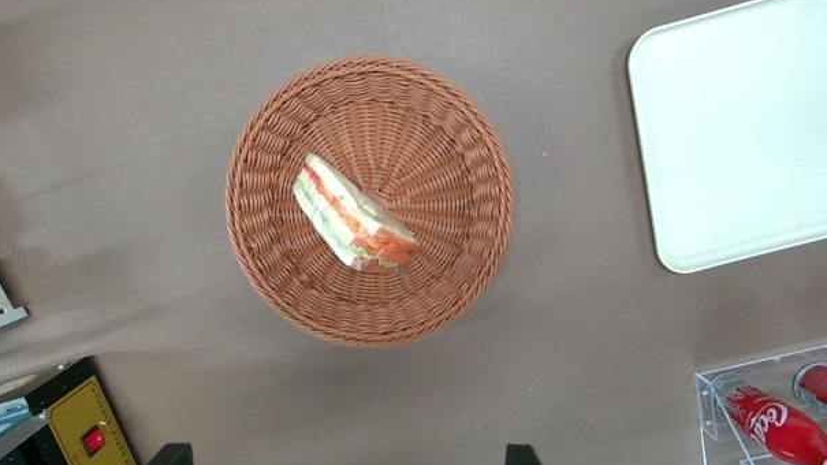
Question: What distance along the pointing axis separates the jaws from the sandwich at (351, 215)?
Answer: 33.6 cm

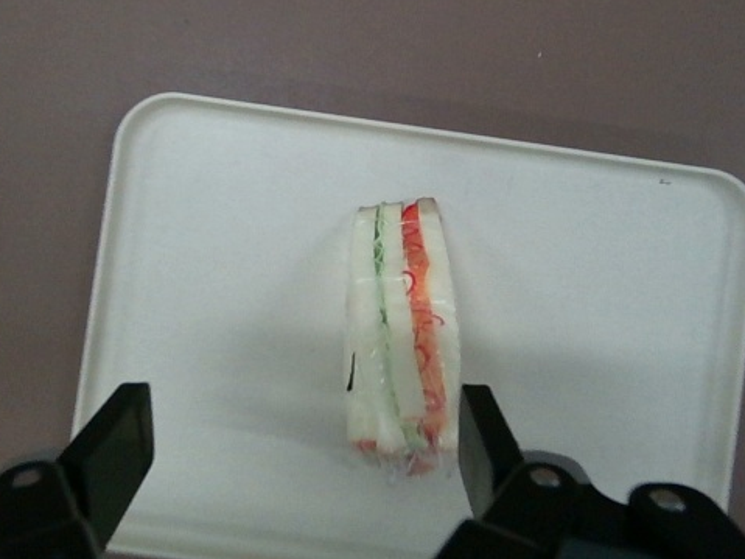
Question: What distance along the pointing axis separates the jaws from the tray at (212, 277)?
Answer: 18.6 cm

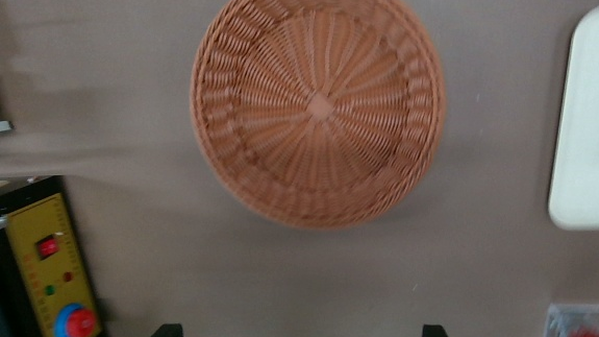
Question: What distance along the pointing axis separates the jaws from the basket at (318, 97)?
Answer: 36.6 cm

